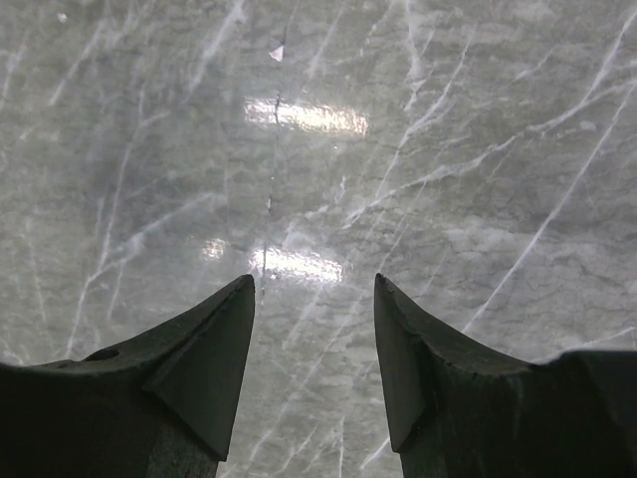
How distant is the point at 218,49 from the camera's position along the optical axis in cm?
27.5

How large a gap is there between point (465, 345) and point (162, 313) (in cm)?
30.1

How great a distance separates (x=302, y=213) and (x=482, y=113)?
0.137m

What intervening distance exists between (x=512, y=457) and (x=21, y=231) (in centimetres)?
42.4

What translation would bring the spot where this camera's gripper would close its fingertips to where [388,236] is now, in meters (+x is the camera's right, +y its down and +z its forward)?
(0.049, -0.019, 0.126)

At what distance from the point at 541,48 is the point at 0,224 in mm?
453

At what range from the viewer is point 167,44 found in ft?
0.927

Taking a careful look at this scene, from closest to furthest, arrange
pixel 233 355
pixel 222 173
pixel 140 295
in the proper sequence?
pixel 233 355, pixel 222 173, pixel 140 295

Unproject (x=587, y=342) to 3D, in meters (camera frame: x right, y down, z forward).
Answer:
(0.175, 0.070, 0.260)

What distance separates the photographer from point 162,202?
0.309 m

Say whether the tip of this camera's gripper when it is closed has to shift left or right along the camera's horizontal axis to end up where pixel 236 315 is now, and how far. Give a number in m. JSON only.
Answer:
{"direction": "left", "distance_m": 0.022}

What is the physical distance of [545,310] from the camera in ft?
0.858

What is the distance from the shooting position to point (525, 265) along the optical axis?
0.259m

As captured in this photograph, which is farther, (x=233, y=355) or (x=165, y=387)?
(x=233, y=355)

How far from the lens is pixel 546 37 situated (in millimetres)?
231

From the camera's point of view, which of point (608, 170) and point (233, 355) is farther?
point (608, 170)

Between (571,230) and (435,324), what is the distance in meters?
0.200

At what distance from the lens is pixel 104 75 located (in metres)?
0.299

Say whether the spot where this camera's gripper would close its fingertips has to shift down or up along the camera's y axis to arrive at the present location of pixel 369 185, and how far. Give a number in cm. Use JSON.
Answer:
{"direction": "up", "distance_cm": 5.4}

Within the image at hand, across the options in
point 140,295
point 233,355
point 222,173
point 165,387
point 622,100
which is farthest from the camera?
point 140,295

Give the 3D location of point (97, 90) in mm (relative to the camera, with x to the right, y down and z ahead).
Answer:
(-179, -115, 303)

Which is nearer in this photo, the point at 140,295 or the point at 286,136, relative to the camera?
the point at 286,136

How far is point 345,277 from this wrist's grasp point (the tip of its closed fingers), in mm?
141

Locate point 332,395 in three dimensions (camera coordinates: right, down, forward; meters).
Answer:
(0.005, 0.126, 0.310)

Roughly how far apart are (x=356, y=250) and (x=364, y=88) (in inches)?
4.36

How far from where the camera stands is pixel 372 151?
0.266 meters

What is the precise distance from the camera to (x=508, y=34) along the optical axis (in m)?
0.235
